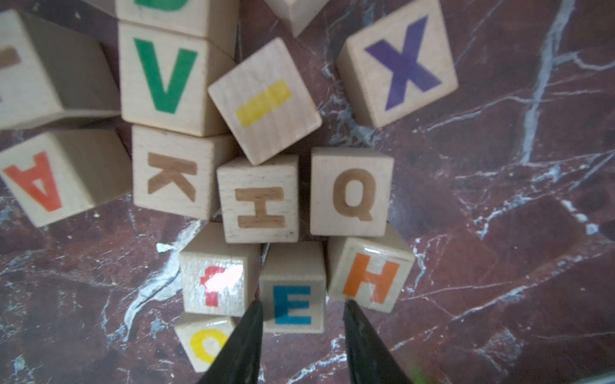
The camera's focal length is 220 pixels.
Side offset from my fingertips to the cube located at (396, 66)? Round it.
Right: 1 inch.
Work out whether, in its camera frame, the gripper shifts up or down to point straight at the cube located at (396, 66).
Up.
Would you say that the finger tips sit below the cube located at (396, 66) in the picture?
Yes.
